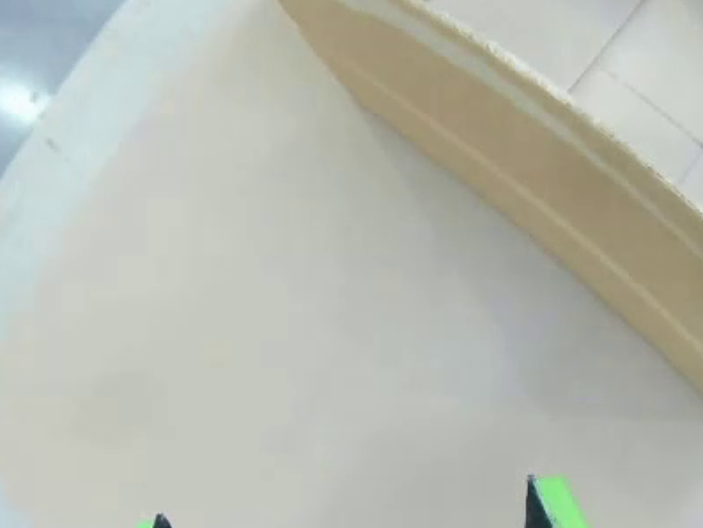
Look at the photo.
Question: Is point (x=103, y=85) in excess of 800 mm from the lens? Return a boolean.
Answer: true

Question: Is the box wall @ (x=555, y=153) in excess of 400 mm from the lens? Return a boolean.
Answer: false

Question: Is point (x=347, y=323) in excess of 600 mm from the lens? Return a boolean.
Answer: false

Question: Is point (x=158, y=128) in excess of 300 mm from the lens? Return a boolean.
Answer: true

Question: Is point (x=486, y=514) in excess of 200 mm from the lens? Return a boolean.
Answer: true

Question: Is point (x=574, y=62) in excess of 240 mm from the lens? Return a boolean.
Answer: true

